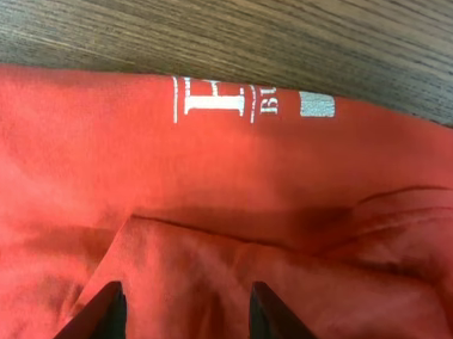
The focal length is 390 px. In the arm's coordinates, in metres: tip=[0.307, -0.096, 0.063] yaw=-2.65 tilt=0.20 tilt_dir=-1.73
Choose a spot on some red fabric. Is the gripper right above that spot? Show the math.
Red fabric: pixel (59, 182)
Spot straight below the gripper: (169, 200)
Offset right in the image ≈ -0.041 m
Offset up in the image ≈ 0.011 m
Image right, in the arm's axes = (cos(yaw), sin(yaw)) = (cos(-2.65), sin(-2.65)) = (-0.882, -0.472)
Image up, in the arm's axes = (-sin(yaw), cos(yaw)) = (0.472, -0.882)
Move = offset right × image right + offset up × image up = -0.041 × (-0.882, -0.472) + 0.011 × (0.472, -0.882) = (0.041, 0.010) m
New position = tip + move = (0.307, -0.096) + (0.041, 0.010) = (0.348, -0.086) m
Distance to move = √(0.041² + 0.010²) = 0.042 m
Lined up (within 0.02 m)? 0.042 ≥ 0.02, so no
